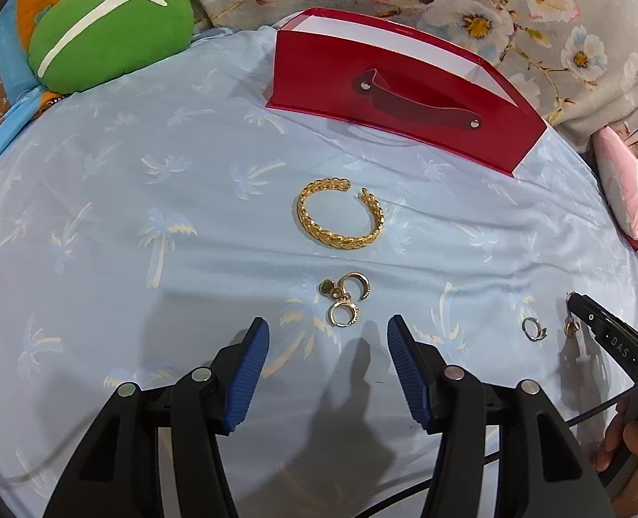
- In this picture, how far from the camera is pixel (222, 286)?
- ~13.9 cm
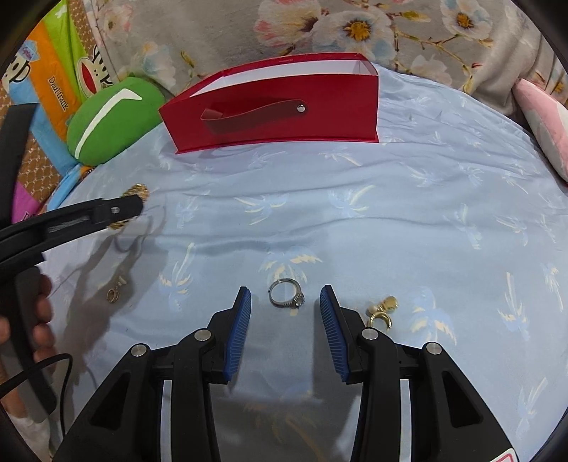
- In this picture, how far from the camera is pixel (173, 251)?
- ~17.5 cm
